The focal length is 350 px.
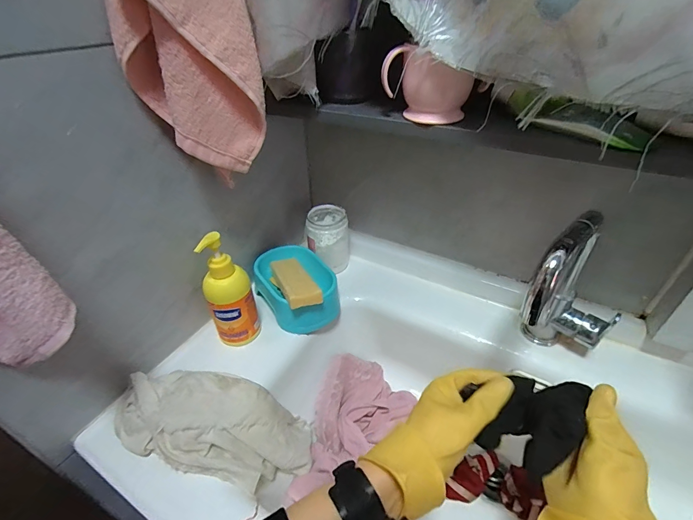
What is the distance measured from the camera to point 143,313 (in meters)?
0.45

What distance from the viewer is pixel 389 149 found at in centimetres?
57.7

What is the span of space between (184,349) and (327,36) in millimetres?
450

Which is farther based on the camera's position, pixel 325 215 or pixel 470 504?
pixel 325 215

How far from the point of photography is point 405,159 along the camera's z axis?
57.7 cm

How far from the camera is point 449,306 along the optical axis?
0.58 m

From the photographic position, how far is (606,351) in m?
0.49

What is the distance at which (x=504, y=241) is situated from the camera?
55.7 centimetres

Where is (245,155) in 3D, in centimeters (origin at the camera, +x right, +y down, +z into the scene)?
(-12.0, -12.4, 41.3)

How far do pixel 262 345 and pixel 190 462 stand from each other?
178 millimetres

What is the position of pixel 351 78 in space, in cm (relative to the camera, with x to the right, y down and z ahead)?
(0.6, -22.9, 43.9)

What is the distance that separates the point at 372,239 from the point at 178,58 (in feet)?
1.32

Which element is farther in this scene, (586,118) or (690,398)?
(690,398)

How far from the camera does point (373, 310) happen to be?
0.60m

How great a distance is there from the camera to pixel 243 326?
0.49 metres

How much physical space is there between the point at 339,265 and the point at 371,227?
91 millimetres

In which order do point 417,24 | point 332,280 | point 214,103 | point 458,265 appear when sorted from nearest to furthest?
point 417,24
point 214,103
point 332,280
point 458,265

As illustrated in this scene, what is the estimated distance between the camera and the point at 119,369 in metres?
0.44

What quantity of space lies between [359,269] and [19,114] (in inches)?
18.66

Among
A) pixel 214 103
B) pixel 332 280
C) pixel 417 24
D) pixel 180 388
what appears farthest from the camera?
pixel 332 280

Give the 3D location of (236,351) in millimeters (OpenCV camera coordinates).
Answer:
(-161, 134, 510)

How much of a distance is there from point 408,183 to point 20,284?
0.50m

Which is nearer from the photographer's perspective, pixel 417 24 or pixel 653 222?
pixel 417 24
